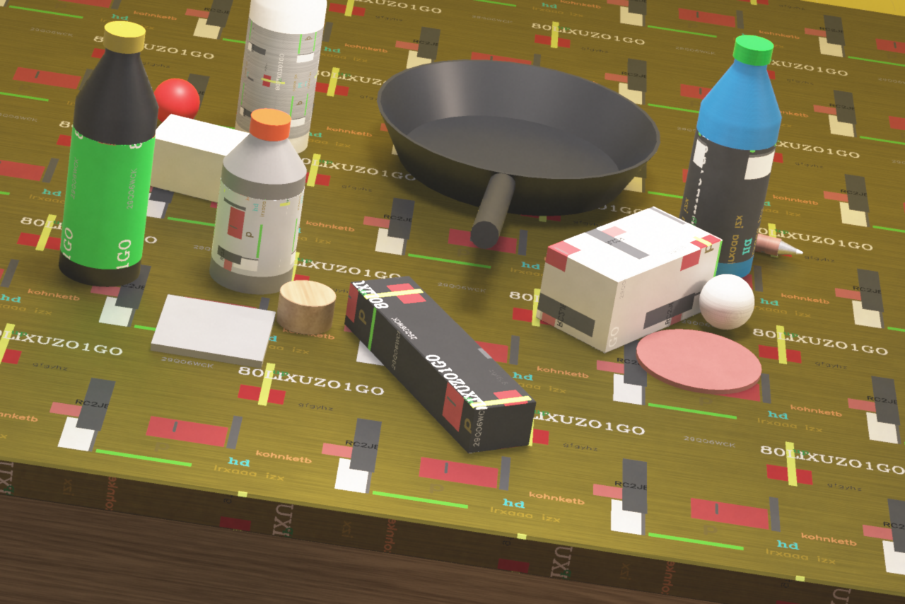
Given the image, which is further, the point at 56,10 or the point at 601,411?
the point at 56,10

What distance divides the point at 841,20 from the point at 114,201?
1007 mm

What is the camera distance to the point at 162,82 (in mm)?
2877

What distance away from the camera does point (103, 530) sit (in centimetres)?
343.5

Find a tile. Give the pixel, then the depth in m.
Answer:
(213,331), 2.465 m

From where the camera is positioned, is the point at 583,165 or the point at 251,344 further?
the point at 583,165

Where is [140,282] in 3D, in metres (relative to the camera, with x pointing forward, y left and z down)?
(2.532, 0.236, -0.015)

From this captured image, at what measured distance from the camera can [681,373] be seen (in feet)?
8.259

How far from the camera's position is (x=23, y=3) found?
2989mm

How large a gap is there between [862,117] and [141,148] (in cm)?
82.2

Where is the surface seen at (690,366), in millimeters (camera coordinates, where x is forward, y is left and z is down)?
(2530, -180, 48)

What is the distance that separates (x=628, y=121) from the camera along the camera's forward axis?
2.861 metres

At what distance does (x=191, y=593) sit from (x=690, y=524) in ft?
3.678

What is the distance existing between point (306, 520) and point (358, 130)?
640mm

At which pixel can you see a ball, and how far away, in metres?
(177,99), 2.773 metres

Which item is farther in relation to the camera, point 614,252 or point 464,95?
point 464,95

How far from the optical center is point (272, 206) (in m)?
2.510

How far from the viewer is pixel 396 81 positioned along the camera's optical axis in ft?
9.334

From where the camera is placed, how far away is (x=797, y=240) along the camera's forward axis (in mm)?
2774
